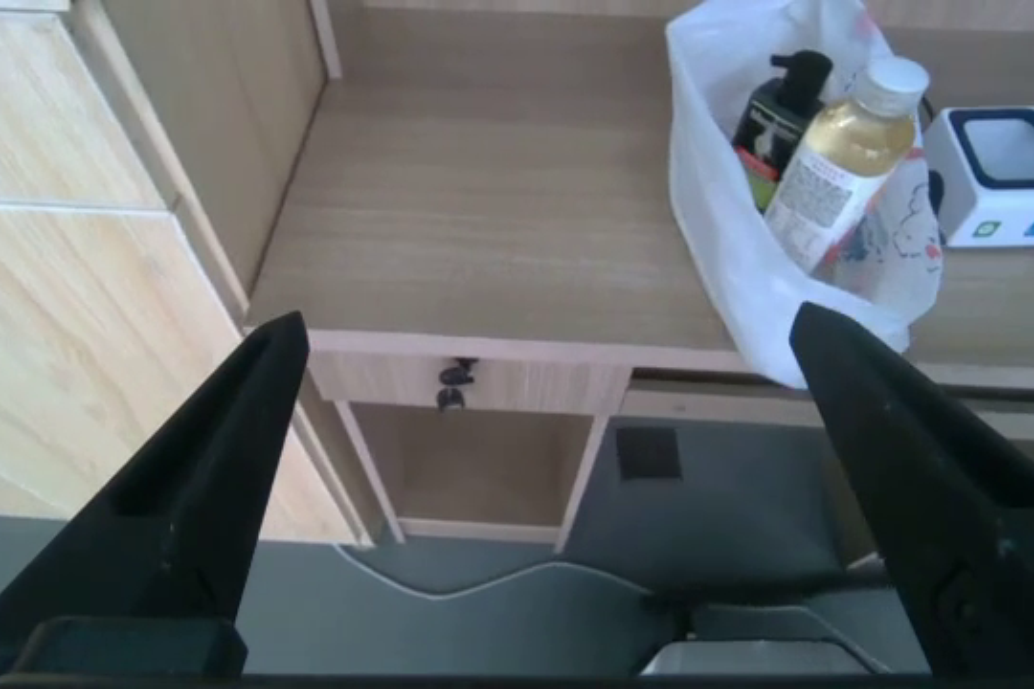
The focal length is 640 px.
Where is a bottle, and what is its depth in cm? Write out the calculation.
Location: (860, 134)
Edge pixels: (808, 130), (883, 183)
Apparent span = sqrt((883 - 808)**2 + (183 - 130)**2) = 92 px
Physical span ~ 6.1 cm
Distance = focal length * physical span / apparent span = 640 * 6.1 / 92 = 42.4 cm
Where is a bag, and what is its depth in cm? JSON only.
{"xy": [724, 39], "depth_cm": 55.6}
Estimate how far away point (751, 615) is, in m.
1.050
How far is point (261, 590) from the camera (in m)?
1.065
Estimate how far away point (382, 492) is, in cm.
88.8
